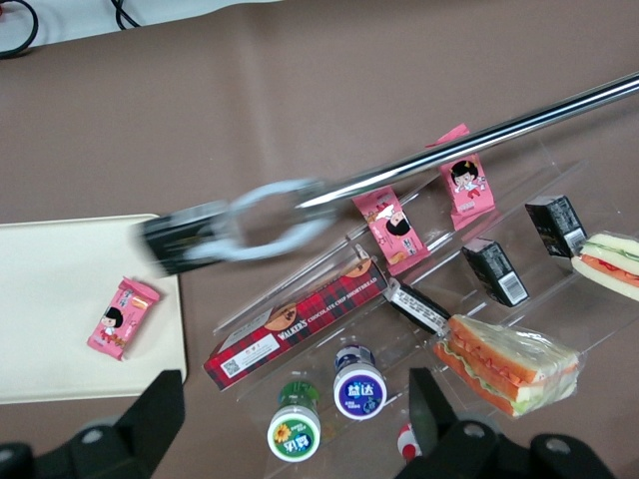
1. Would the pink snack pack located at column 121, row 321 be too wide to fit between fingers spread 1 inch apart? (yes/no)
yes
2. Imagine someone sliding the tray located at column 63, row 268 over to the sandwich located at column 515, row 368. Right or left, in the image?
right
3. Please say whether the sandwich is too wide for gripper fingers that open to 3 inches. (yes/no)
yes
